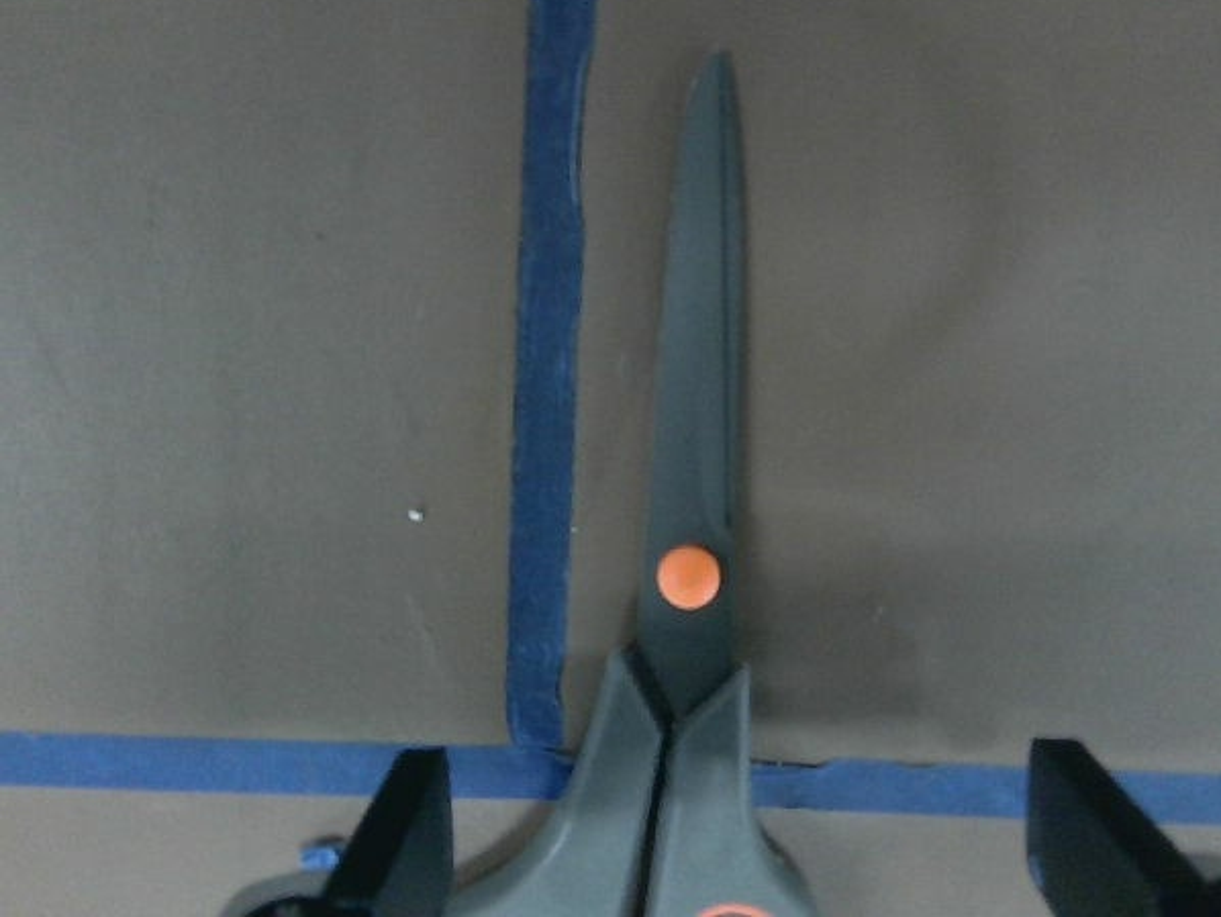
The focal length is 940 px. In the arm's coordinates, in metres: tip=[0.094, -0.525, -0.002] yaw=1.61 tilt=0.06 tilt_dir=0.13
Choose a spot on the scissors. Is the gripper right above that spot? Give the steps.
Scissors: at (650, 834)
Going straight down, the gripper lands at: (731, 766)
Offset right in the picture ≈ -0.015 m
Offset up in the picture ≈ -0.014 m
Picture right, in the arm's axes = (cos(yaw), sin(yaw)) = (cos(1.61), sin(1.61)) = (-0.039, 0.999)
Picture up, in the arm's axes = (-sin(yaw), cos(yaw)) = (-0.999, -0.039)
Move = offset right × picture right + offset up × picture up = -0.015 × (-0.039, 0.999) + (-0.014) × (-0.999, -0.039) = (0.015, -0.014) m
New position = tip + move = (0.094, -0.525) + (0.015, -0.014) = (0.109, -0.539) m
Length of the move = √(0.015² + (-0.014)²) = 0.021 m
Lined up (within 0.02 m)? 0.021 ≥ 0.02, so no
